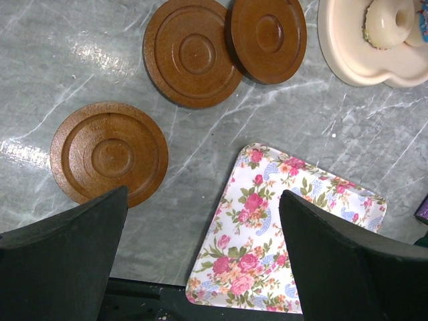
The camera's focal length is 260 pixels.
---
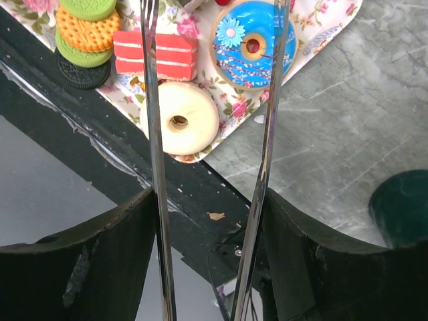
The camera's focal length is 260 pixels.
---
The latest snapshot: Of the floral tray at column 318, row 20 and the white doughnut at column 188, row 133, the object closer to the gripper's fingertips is the white doughnut.
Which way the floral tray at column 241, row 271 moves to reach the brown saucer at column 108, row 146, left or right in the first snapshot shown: left.
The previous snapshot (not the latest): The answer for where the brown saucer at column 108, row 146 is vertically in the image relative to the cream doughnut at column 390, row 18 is down.
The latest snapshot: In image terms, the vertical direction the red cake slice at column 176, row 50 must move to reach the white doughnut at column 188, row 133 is down.
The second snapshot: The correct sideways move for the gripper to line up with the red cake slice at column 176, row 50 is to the left.
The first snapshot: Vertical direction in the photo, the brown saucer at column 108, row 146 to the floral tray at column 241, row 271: down.
